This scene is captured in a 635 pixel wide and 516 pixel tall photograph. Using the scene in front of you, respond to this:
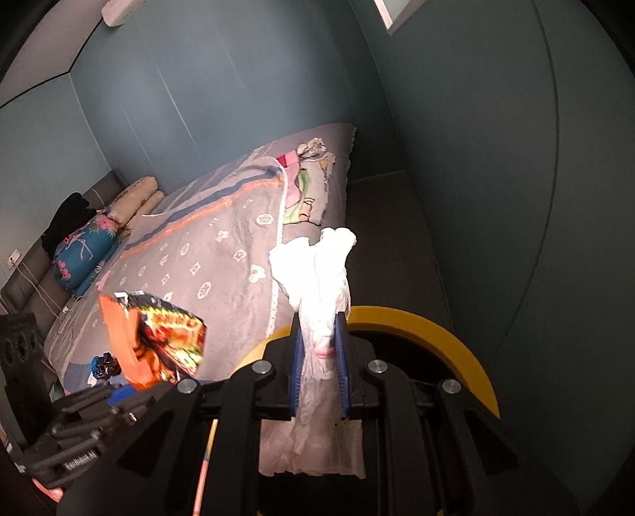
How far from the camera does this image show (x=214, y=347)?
1.204 feet

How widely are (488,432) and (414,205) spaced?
1329 millimetres

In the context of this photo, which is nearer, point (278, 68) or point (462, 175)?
point (462, 175)

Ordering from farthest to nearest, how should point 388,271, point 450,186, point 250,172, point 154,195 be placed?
1. point 154,195
2. point 388,271
3. point 250,172
4. point 450,186

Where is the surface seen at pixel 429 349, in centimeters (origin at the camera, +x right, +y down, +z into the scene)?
(10.4, 8.7, 20.3)

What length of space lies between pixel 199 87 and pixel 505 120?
1.89 metres

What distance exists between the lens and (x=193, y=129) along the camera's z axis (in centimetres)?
153.2

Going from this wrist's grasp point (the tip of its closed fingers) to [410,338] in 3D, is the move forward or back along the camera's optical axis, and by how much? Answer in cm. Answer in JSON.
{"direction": "forward", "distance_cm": 8.9}

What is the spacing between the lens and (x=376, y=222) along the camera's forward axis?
49.29 inches

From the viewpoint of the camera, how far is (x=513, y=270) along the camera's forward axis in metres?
0.24

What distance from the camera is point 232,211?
726mm

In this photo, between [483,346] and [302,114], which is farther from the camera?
[302,114]

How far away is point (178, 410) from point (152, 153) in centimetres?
241.7

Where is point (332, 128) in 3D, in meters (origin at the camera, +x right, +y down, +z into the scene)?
(0.079, -0.770, 1.301)

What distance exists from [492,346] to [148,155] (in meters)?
2.58

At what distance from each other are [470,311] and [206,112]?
1936 mm

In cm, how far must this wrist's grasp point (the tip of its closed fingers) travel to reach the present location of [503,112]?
26.6

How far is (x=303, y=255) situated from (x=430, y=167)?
0.73m

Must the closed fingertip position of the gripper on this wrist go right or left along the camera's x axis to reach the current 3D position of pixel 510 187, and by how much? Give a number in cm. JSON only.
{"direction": "right", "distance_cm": 21.6}

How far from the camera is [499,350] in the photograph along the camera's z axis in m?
0.29

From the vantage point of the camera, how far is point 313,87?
1.27 m

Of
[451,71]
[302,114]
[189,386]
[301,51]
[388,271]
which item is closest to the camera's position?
[189,386]

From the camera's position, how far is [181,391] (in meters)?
0.06

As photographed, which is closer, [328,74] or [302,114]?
[328,74]

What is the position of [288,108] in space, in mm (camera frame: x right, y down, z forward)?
(-204, -986, 1392)

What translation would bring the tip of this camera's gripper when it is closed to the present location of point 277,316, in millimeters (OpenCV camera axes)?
(-72, 61, 267)

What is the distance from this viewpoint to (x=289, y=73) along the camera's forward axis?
1.21 metres
